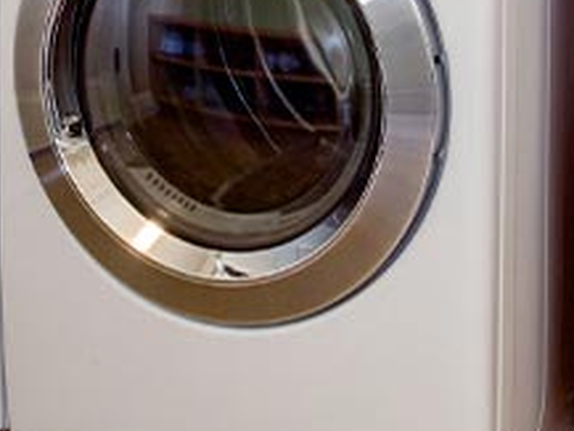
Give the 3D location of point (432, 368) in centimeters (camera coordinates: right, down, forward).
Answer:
(16, 17, 207)

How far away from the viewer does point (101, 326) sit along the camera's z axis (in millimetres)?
2242

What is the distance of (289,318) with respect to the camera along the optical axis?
2.12 metres

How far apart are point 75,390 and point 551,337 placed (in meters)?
0.61

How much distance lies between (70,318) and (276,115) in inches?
15.4

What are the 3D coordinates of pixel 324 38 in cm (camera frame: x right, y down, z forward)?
(4, -21, 207)

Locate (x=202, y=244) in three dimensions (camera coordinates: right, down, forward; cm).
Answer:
(-10, 4, 217)

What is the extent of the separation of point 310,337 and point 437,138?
29 centimetres

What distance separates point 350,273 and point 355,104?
20cm

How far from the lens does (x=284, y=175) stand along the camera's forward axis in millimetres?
2158

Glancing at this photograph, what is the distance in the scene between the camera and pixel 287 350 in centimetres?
213

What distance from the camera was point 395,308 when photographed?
2070 millimetres

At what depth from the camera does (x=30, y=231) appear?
226 cm

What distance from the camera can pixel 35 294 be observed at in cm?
229

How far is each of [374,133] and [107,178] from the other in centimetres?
36

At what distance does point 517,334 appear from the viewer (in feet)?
7.06

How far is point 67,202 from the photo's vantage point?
222 cm

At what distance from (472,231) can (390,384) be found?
0.21m
